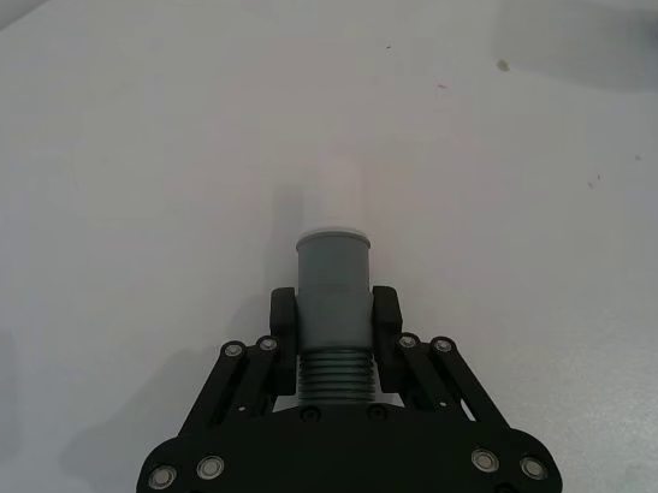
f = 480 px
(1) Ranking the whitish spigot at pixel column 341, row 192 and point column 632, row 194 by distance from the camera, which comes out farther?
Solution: Point column 632, row 194.
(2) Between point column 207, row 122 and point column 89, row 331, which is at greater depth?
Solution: Point column 207, row 122.
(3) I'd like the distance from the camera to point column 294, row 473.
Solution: 9.9 centimetres.
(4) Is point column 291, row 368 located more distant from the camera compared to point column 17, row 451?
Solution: No.
